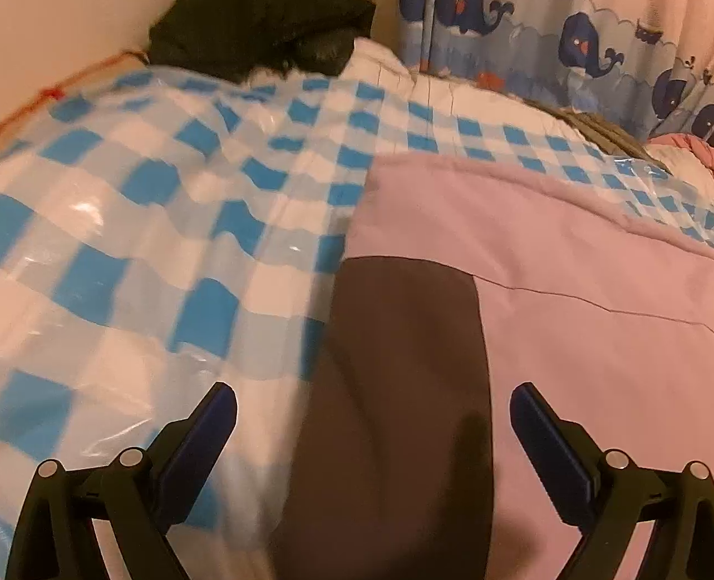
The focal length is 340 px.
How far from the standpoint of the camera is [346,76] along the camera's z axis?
0.64 meters

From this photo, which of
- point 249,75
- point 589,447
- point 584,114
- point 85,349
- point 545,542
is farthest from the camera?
point 584,114

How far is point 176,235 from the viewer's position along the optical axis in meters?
0.26

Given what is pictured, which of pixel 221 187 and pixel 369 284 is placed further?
pixel 221 187

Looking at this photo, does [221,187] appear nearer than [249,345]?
No

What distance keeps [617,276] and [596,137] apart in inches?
31.85

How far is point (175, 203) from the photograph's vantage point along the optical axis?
276 millimetres

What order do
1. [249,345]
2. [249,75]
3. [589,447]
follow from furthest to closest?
[249,75]
[249,345]
[589,447]

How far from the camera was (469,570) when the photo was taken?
0.288 feet

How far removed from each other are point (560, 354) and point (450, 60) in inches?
40.58

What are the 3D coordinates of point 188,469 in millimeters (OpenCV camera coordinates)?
(-43, 46, 72)

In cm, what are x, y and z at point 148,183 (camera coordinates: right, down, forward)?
(-18.8, -9.6, 25.9)

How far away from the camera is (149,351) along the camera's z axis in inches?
7.77

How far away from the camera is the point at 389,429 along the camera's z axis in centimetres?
13.3

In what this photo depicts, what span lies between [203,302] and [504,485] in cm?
22.6

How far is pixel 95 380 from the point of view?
0.17 metres

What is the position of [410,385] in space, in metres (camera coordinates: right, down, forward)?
(0.023, 0.041, 0.144)

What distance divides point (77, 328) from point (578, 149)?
950mm

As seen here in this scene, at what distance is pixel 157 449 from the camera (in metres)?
0.07

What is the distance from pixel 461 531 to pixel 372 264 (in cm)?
14.7

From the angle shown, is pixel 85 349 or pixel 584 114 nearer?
pixel 85 349

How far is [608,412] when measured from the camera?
127 mm

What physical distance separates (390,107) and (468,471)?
65.8cm
